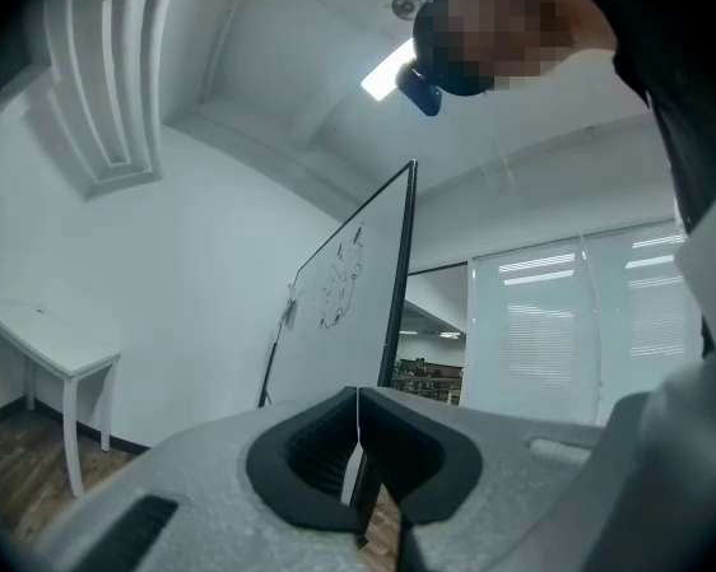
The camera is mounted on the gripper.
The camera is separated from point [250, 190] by 1.52 m.
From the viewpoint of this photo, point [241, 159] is 1.53 m away.
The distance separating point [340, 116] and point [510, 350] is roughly 2.93 m.
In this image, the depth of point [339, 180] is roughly 2.29 m.
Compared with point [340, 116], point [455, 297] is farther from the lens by 0.64 m.
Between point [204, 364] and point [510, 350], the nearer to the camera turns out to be point [204, 364].
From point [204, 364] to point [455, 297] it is 2.79 m.
